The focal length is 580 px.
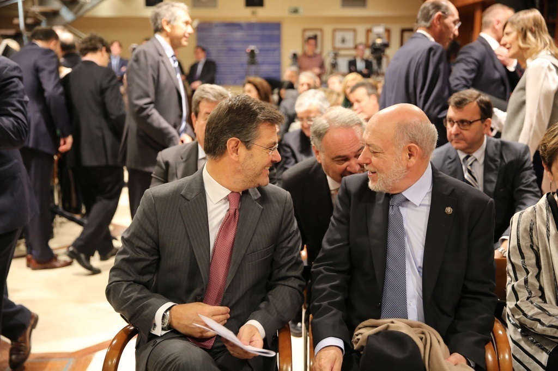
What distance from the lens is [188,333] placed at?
5.98 feet

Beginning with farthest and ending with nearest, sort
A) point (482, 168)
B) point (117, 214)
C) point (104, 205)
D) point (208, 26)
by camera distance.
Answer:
point (208, 26) > point (117, 214) > point (104, 205) > point (482, 168)

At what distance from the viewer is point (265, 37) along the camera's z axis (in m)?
13.4

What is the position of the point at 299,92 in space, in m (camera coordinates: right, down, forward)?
(0.23, -1.00, 6.21)

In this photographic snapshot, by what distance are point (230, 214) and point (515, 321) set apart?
1.05m

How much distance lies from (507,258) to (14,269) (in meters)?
3.86

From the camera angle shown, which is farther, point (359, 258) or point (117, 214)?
point (117, 214)

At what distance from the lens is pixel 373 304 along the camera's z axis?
77.2 inches

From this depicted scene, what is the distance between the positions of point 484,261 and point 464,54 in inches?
93.5

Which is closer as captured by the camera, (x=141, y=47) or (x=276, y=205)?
(x=276, y=205)

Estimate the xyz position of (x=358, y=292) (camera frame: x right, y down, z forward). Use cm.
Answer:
(28, 37, 200)

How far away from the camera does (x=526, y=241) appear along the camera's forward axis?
199 cm

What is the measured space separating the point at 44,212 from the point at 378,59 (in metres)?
3.76

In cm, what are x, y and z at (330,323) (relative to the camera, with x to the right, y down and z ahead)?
(17, 45, 189)

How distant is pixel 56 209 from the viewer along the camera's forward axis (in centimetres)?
549

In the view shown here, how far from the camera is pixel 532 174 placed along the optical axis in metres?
2.79

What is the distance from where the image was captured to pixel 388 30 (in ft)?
43.1

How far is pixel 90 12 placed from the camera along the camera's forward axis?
1270 centimetres

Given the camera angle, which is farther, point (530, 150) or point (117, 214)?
point (117, 214)

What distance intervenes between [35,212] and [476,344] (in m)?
2.10

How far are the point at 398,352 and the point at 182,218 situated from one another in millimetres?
803

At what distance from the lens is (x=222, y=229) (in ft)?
6.38

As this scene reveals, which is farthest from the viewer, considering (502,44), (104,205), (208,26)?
(208,26)
